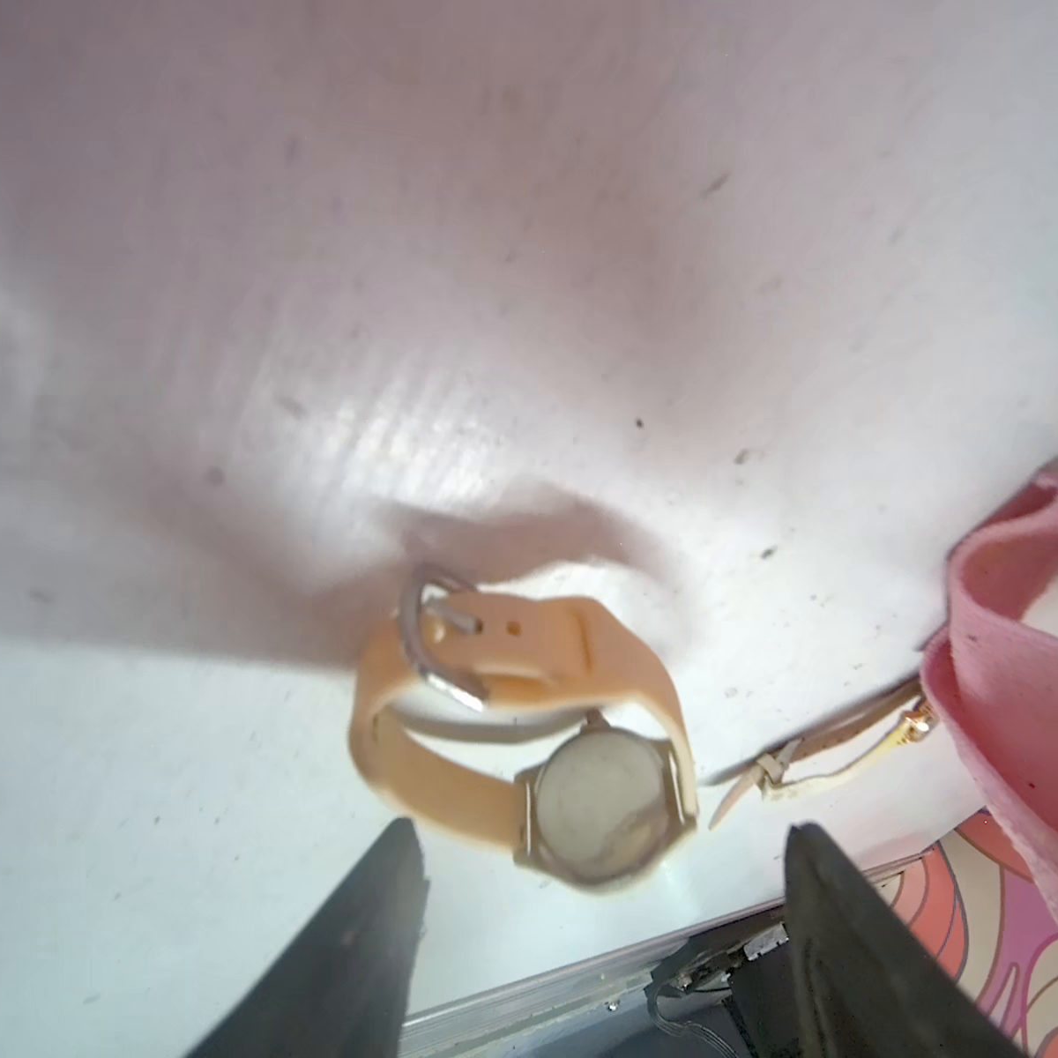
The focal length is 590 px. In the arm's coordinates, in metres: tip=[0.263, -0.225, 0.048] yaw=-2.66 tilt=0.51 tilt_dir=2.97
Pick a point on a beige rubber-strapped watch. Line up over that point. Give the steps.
Beige rubber-strapped watch: at (597, 809)
Spot straight below the gripper: (524, 664)
Error right in the image ≈ 0.005 m
Error up in the image ≈ -0.018 m
Image right, in the arm's axes = (cos(yaw), sin(yaw)) = (cos(-2.66), sin(-2.66)) = (-0.886, -0.463)
Image up, in the arm's axes = (-sin(yaw), cos(yaw)) = (0.463, -0.886)
Move = error right × image right + error up × image up = 0.005 × (-0.886, -0.463) + (-0.018) × (0.463, -0.886) = (-0.013, 0.014) m
New position = tip + move = (0.263, -0.225) + (-0.013, 0.014) = (0.250, -0.211) m
Distance to move = √((-0.013)² + 0.014²) = 0.019 m
Already lined up (within 0.02 m)? 0.019 < 0.02, so yes
